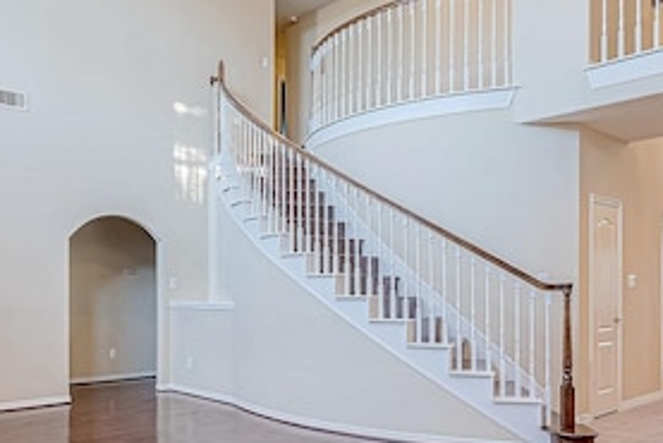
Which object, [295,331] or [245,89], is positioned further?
[245,89]

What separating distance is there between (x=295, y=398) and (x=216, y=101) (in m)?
3.75

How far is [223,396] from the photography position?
6.77 m

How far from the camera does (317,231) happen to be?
6633mm

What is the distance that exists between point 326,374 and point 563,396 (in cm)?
176

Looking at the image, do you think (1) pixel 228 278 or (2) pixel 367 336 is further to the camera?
(1) pixel 228 278

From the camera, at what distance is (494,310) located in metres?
5.84

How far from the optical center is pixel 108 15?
7045 mm

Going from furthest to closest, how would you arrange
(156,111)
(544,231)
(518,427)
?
(156,111) > (544,231) > (518,427)

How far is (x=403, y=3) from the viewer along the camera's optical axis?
6.96 metres

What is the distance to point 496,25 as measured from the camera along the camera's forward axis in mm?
6679

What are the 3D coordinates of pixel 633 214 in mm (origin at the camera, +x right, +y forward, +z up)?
(2845, 7241, 56)

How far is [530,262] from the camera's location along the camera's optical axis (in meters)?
6.28

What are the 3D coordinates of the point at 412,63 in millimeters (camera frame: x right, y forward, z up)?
(737, 6962, 1539)

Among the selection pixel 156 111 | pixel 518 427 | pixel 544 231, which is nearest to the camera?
pixel 518 427

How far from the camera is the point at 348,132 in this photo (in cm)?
749

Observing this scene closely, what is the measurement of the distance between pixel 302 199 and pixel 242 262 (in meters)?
0.86

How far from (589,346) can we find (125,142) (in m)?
4.87

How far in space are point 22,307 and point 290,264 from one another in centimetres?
260

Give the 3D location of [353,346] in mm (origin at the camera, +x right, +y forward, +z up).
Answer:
(138, 5615, -1016)

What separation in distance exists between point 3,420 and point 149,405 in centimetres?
141

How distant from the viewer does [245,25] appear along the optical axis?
28.1ft
